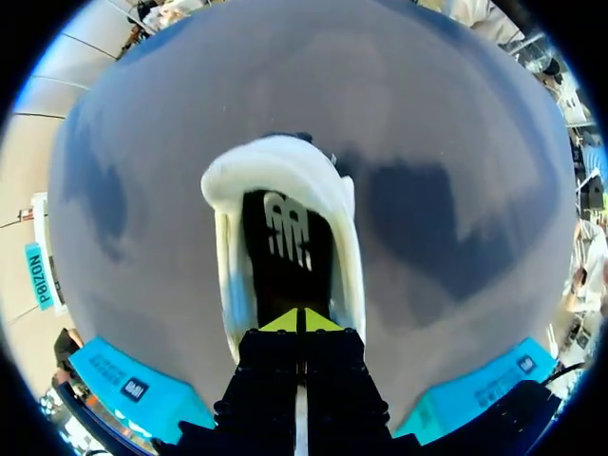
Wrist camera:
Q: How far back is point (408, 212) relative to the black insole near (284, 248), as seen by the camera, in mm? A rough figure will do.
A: 30
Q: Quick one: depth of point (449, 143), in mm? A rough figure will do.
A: 152
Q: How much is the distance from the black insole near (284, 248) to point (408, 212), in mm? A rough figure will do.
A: 119
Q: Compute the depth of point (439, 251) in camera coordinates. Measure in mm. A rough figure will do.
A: 172
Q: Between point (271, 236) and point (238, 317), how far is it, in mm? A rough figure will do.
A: 59
